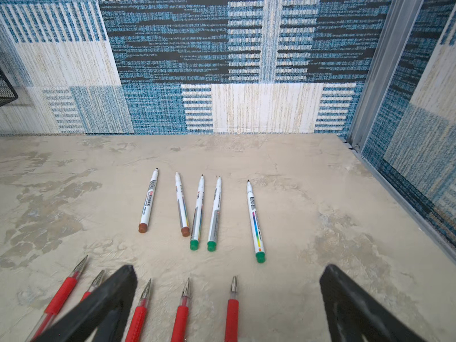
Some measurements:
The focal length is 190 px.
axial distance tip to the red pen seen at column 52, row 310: 4.2 cm.
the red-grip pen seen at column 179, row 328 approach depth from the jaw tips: 2.9 cm.
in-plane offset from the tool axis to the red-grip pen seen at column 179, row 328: 4.3 cm to the left / 10.1 cm down.
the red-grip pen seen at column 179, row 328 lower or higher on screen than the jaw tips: Lower.
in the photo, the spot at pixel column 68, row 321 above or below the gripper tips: Below.
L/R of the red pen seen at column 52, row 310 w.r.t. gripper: Left.
